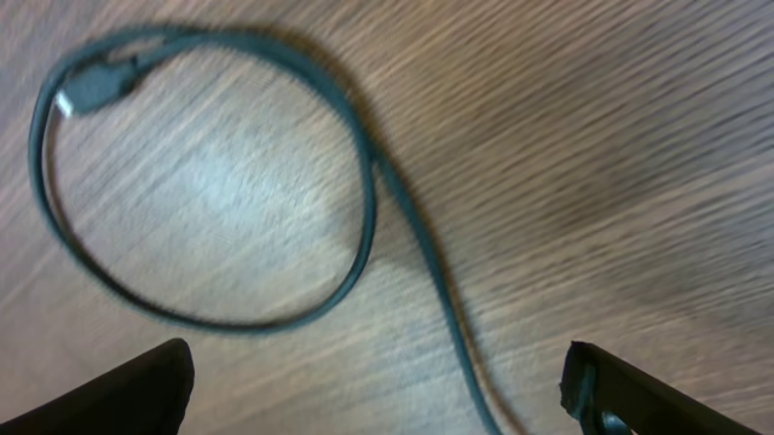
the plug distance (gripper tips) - 13.7 cm
